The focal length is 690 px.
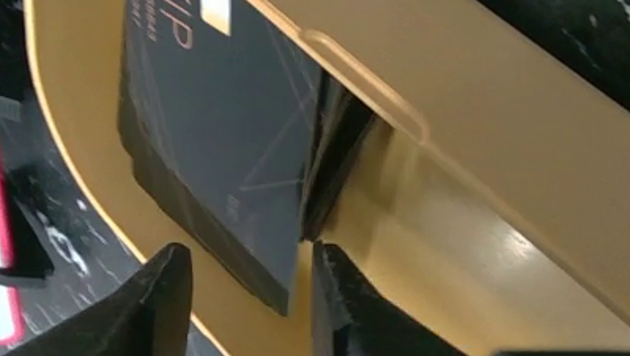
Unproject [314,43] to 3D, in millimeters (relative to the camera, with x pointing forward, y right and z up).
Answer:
(102, 0, 20)

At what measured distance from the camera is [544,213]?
9.0cm

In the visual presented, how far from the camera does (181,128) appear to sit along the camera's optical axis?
16.4 centimetres

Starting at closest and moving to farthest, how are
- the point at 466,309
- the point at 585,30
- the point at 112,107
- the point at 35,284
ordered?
the point at 585,30
the point at 466,309
the point at 112,107
the point at 35,284

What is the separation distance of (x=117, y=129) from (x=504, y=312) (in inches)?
4.56

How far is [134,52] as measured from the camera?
0.546ft

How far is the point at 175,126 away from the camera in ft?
0.546

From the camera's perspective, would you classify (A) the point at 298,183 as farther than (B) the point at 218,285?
No

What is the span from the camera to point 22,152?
1.169 feet

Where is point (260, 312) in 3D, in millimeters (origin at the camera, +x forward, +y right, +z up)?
(179, -14, -35)

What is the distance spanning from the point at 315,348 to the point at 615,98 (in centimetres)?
8.4

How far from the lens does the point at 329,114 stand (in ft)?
0.421

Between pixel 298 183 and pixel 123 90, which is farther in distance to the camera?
pixel 123 90

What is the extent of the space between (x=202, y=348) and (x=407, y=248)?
0.164 m

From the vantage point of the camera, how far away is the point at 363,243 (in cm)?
17.8

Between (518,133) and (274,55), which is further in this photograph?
(274,55)

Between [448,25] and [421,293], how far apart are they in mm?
80

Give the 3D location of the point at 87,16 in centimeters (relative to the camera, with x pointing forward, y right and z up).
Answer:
(17.5, -5.9, 4.2)

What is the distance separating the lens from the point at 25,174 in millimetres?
370

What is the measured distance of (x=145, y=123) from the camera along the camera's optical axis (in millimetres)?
178

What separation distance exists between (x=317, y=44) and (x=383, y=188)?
6.7 cm

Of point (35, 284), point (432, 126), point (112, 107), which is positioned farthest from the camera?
point (35, 284)

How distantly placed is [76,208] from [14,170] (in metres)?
0.068
